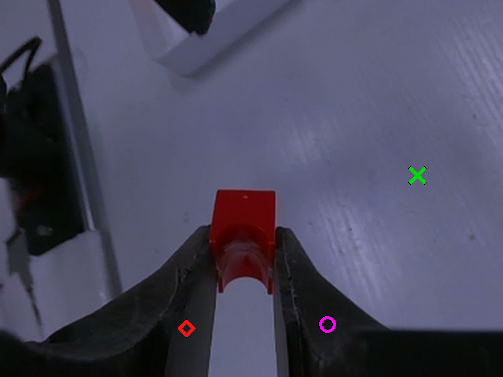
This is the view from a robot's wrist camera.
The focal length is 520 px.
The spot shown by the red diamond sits 8 cm from the camera.
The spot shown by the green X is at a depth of 34 cm.
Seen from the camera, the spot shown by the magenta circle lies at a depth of 8 cm.
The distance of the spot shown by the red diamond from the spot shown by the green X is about 29 cm.
